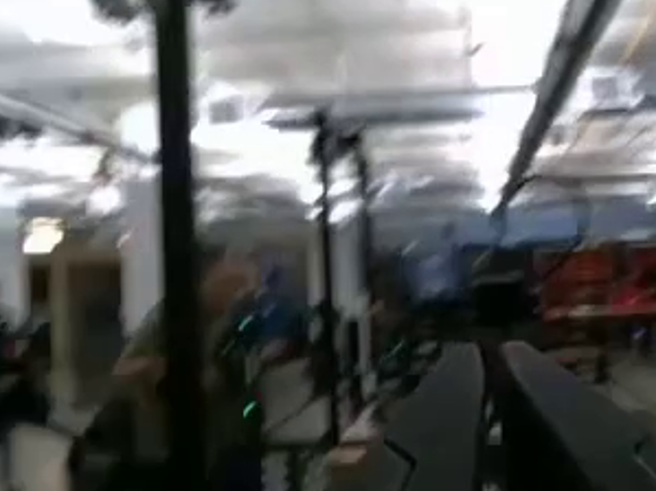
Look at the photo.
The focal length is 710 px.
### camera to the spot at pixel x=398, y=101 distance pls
about 4.35 meters

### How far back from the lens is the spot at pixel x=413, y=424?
about 0.07 meters

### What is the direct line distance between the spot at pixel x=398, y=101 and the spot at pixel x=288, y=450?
about 2.72 meters

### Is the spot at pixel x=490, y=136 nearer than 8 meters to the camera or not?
yes

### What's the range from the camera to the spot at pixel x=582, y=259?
about 4.76 meters

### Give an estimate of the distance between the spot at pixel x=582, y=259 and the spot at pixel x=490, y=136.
about 1.07 meters

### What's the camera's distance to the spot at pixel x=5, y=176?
about 4.73 meters

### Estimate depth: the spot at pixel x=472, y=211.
about 4.85 meters

